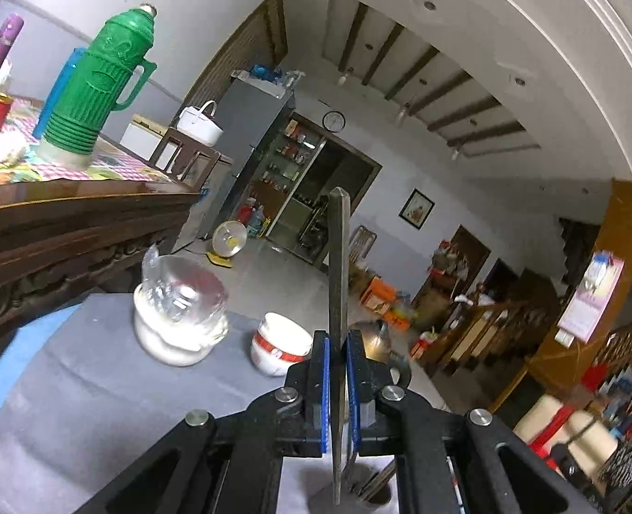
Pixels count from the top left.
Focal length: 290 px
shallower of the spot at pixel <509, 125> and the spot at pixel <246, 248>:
the spot at pixel <509, 125>
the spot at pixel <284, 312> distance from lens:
2.47 m
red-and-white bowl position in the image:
<280, 348>
